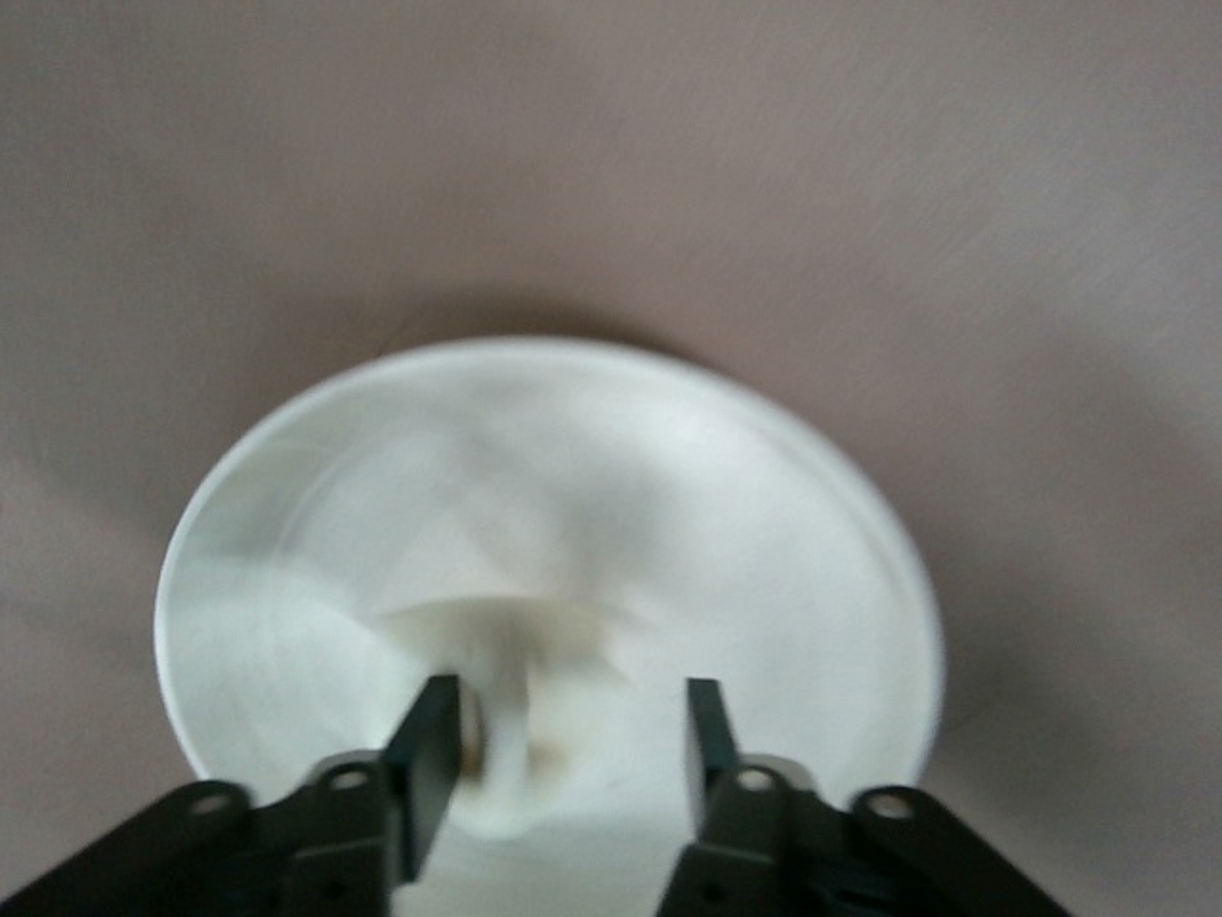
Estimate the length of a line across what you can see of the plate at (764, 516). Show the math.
Real span: about 19.4 cm
Opposite edges: (153, 627), (940, 627)
Span in the image = 940 - 153 = 787 px
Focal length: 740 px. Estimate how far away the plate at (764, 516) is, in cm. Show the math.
Depth = focal length * real span / span in the image = 740 * 19.4 / 787 = 18.2 cm
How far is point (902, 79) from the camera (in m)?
0.148
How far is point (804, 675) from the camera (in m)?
0.203
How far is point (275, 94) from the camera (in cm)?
15.4
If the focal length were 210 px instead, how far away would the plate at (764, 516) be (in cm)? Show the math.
Depth = focal length * real span / span in the image = 210 * 19.4 / 787 = 5.2 cm
